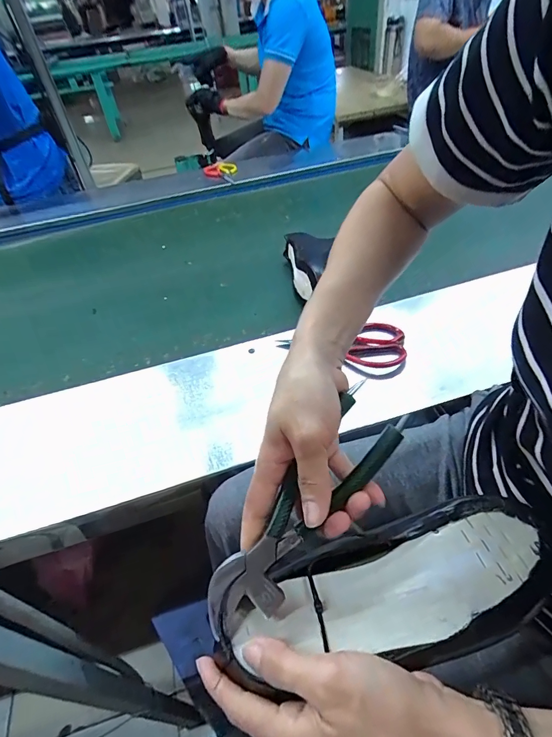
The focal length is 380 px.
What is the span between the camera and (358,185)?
1.29m

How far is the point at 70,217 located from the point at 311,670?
4.210 ft

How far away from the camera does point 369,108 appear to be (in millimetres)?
1789

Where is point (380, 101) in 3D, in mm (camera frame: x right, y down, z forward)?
(508, -1290, 1832)

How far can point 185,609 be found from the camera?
0.84 meters

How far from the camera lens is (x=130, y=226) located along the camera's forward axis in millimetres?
1109

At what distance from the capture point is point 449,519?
29.4 centimetres

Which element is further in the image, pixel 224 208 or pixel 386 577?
pixel 224 208

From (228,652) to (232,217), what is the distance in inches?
41.68

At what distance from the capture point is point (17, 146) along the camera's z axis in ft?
4.00

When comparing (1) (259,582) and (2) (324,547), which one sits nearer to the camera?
(1) (259,582)

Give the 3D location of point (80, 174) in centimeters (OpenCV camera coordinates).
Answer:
(-76.3, -75.9, 147.9)

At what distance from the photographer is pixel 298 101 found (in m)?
1.31

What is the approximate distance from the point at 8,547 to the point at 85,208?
1.03 m

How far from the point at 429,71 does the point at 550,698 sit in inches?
80.44

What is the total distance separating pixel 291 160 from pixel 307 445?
1.42 metres

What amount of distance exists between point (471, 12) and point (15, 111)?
1653mm

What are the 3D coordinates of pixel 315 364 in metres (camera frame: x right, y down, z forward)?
(0.027, -0.003, 0.260)

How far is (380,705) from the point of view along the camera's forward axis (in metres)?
0.19

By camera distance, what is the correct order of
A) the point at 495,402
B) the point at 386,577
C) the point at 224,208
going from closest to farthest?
the point at 386,577 → the point at 495,402 → the point at 224,208

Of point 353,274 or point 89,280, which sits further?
point 89,280

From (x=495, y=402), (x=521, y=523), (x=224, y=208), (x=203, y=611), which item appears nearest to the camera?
(x=521, y=523)

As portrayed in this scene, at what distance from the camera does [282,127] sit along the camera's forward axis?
1.42 meters
